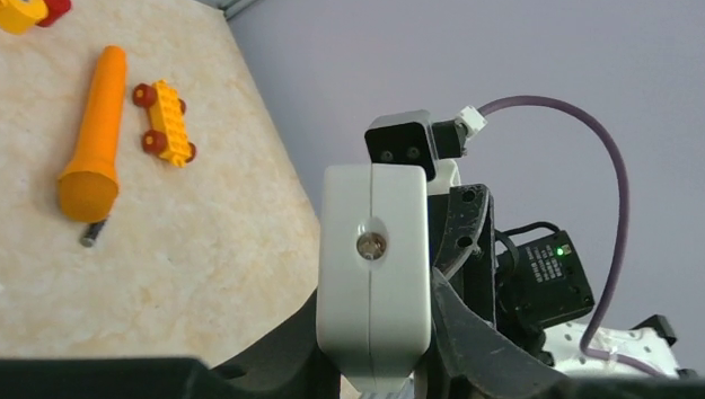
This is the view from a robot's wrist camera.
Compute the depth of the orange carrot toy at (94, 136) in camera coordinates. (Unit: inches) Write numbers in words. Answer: nineteen inches
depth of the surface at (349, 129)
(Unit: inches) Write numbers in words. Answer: thirty-six inches
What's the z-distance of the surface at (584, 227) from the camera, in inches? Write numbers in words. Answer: thirty-one inches
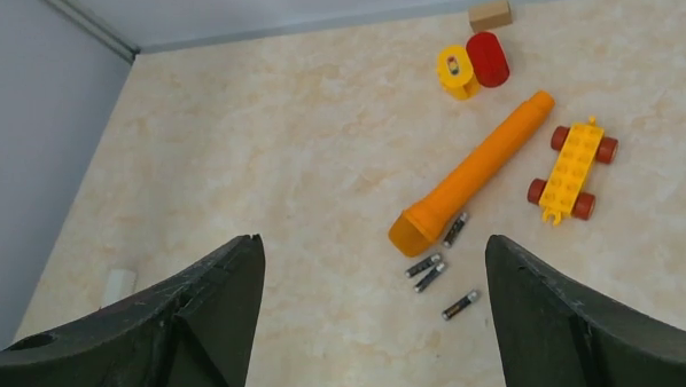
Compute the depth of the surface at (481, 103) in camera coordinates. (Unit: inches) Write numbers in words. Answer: twenty-three inches
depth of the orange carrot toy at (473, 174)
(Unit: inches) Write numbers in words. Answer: twenty inches
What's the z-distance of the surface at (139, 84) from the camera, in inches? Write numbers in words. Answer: thirty-seven inches
